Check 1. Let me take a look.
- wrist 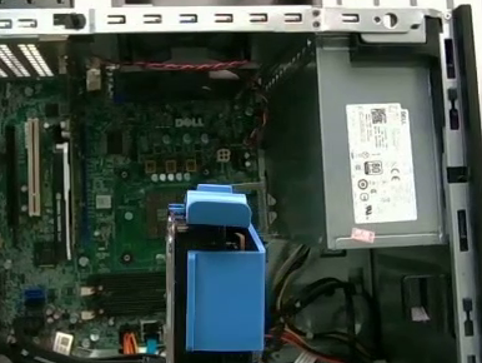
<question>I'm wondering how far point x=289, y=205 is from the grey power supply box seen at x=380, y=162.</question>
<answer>91 mm.</answer>
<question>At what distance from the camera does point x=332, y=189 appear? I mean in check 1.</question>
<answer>329 mm.</answer>
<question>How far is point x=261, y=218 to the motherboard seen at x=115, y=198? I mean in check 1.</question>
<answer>133 mm.</answer>
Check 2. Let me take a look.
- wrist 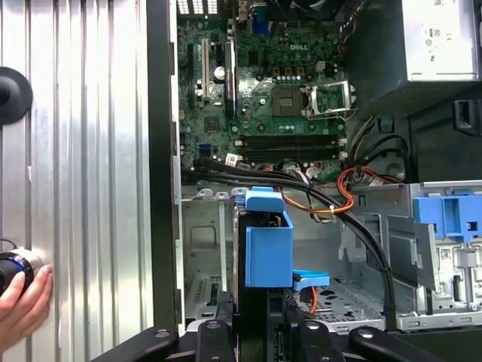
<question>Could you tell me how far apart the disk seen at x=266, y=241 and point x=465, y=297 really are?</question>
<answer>282 mm.</answer>
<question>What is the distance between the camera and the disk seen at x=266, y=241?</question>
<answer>127 mm.</answer>
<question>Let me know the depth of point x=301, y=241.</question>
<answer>448 mm.</answer>
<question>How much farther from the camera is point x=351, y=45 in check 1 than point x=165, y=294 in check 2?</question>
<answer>73 mm.</answer>
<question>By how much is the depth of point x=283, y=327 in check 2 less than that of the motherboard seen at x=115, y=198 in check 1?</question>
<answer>308 mm.</answer>
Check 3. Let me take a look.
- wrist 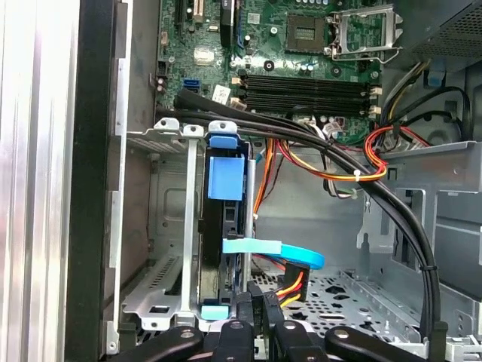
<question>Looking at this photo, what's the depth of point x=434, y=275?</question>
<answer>209 mm.</answer>
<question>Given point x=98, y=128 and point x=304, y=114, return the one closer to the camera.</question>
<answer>Point x=98, y=128.</answer>
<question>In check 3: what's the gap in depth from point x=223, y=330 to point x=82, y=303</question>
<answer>58 mm.</answer>
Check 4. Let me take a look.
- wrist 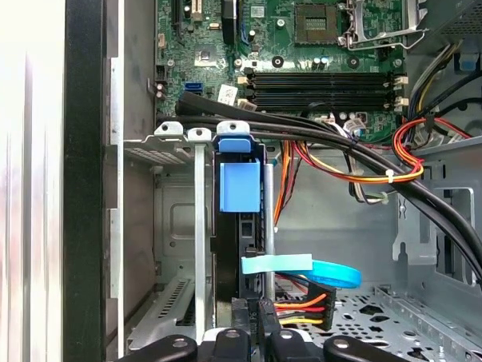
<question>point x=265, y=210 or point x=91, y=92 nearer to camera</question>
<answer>Point x=91, y=92.</answer>
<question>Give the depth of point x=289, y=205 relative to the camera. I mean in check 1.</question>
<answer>404 mm.</answer>
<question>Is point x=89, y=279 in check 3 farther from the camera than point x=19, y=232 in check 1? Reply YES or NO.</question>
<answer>NO.</answer>
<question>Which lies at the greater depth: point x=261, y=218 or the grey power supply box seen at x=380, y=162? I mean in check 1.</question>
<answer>Point x=261, y=218.</answer>
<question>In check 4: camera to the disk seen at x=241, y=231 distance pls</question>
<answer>171 mm.</answer>
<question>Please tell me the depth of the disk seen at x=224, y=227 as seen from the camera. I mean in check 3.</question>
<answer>189 mm.</answer>
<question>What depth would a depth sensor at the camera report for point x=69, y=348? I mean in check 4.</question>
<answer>146 mm.</answer>
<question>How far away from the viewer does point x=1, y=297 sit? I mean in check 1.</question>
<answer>407 mm.</answer>
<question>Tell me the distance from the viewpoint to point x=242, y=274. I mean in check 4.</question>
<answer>168 mm.</answer>
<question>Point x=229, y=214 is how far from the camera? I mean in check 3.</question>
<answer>189 mm.</answer>
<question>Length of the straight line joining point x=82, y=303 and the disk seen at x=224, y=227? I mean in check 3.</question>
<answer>90 mm.</answer>
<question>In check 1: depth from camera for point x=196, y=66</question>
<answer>307 mm.</answer>
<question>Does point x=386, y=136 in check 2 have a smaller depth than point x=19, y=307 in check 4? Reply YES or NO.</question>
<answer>NO.</answer>
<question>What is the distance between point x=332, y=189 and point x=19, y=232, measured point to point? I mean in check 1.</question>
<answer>271 mm.</answer>
